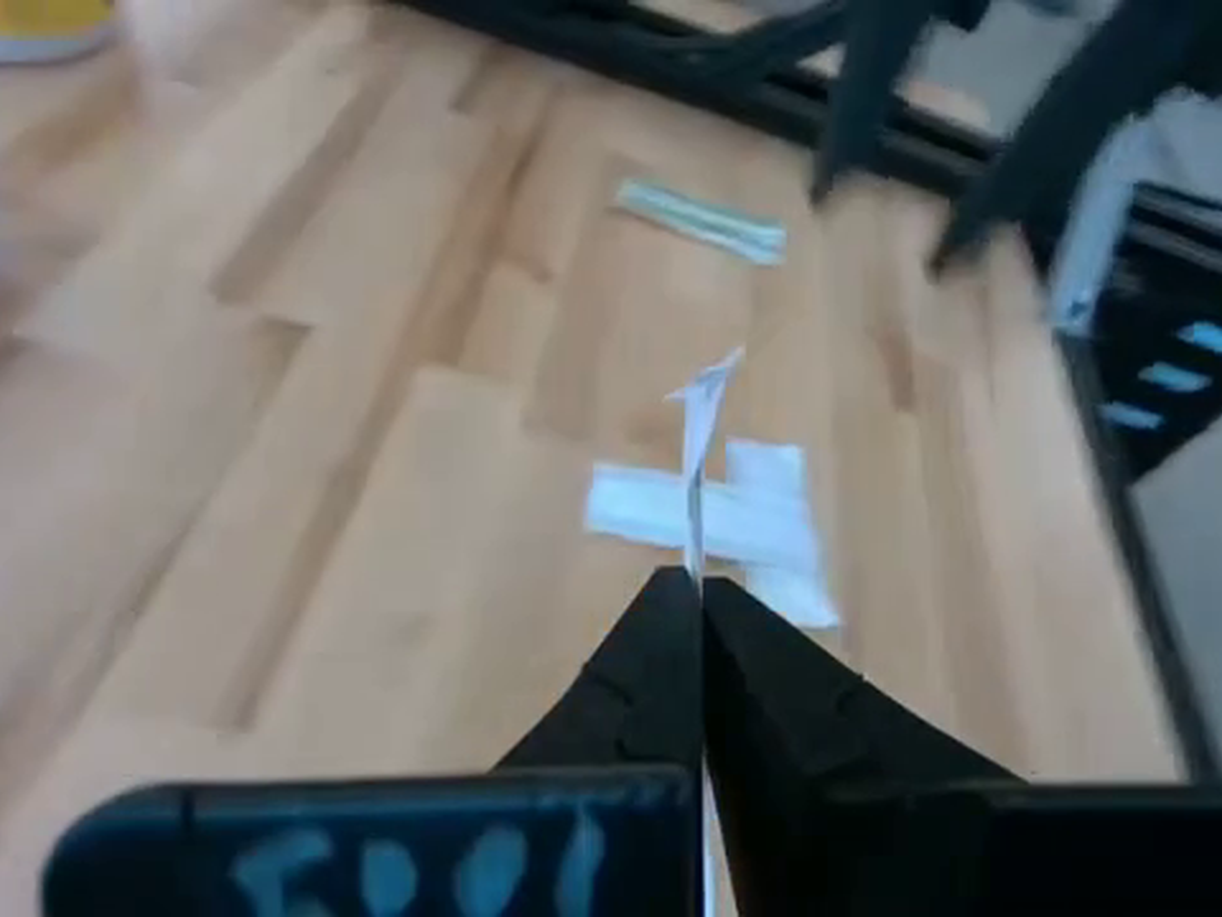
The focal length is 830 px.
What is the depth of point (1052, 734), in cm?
29.9
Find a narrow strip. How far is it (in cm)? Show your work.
Location: (701, 217)
Endpoints: (618, 198), (783, 248)
Span in the image = √((783 - 618)² + (248 - 198)²) = 172 px
Physical span ≈ 9.3 cm
Distance from the camera = focal length · physical span / span in the image = 830 · 9.3 / 172 = 44.9 cm
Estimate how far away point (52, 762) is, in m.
0.207
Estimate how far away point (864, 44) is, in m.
0.118
